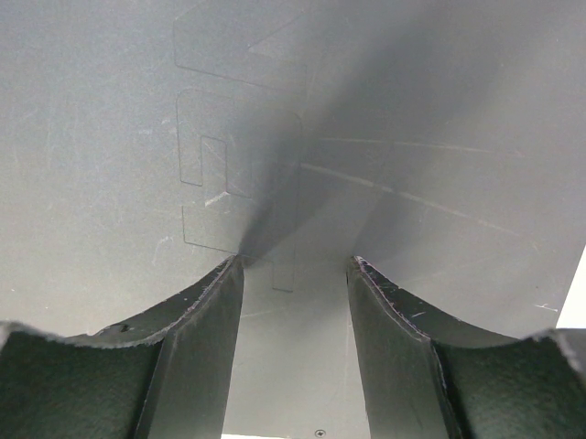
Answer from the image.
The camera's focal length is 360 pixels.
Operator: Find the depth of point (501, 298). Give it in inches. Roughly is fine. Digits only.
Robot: 6
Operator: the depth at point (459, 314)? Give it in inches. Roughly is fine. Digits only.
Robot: 6
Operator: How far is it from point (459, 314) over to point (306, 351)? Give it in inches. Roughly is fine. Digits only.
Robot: 3
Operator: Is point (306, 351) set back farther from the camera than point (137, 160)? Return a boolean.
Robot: true
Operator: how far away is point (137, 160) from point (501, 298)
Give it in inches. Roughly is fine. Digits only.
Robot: 6
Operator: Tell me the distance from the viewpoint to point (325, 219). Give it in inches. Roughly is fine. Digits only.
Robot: 6
